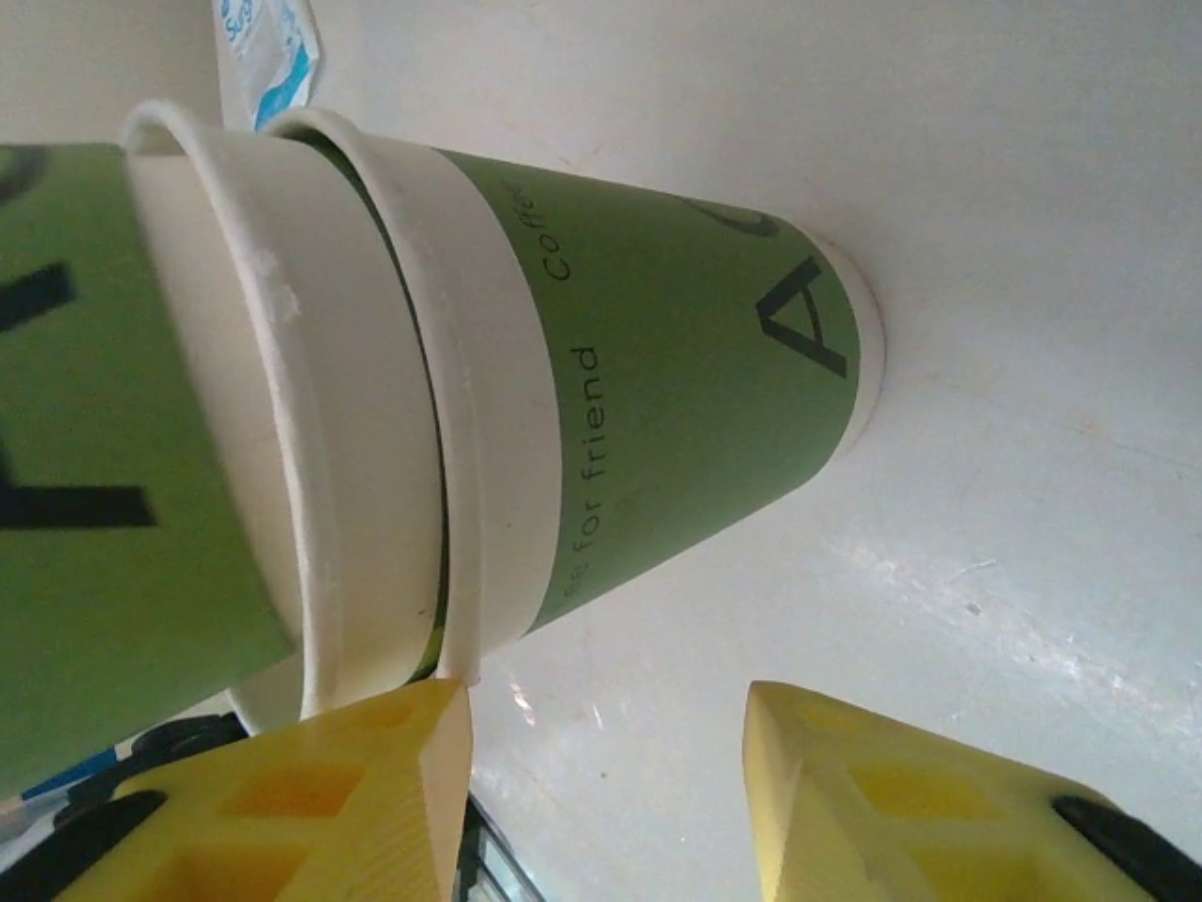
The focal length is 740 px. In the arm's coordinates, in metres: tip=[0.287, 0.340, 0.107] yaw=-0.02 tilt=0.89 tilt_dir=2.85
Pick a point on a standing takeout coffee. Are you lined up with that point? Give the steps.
Standing takeout coffee: at (697, 393)
Going straight down, the gripper lands at: (951, 542)
Error right in the image ≈ -0.011 m
Error up in the image ≈ 0.037 m
Image right, in the arm's axes = (cos(yaw), sin(yaw)) = (cos(-0.02), sin(-0.02)) = (1.000, -0.020)
Image up, in the arm's axes = (-sin(yaw), cos(yaw)) = (0.020, 1.000)
Move = error right × image right + error up × image up = -0.011 × (1.000, -0.020) + 0.037 × (0.020, 1.000) = (-0.010, 0.037) m
Target = tip + move = (0.287, 0.340) + (-0.010, 0.037) = (0.277, 0.377) m
Length of the move = √((-0.010)² + 0.037²) = 0.038 m
Lined up (within 0.02 m)? 0.038 ≥ 0.02, so no
